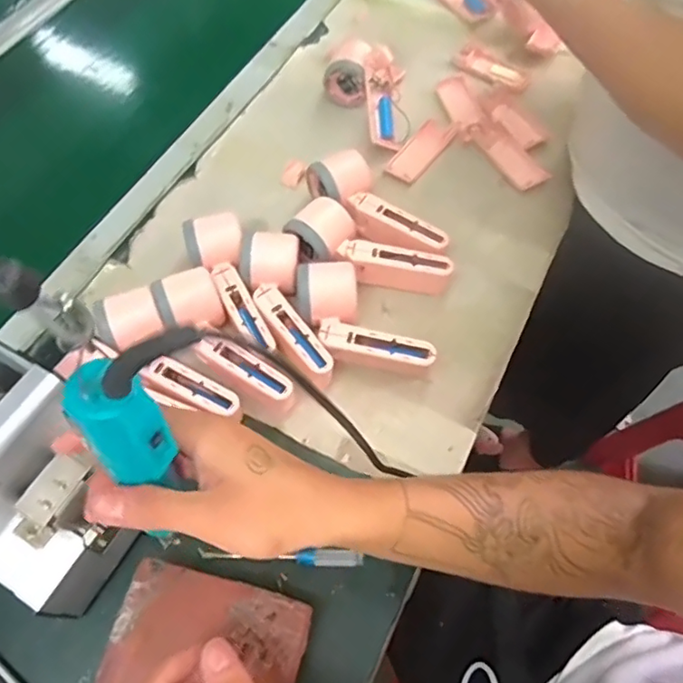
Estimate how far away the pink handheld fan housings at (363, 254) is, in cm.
55.8
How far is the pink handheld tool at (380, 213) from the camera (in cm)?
57.9
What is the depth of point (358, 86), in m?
0.64
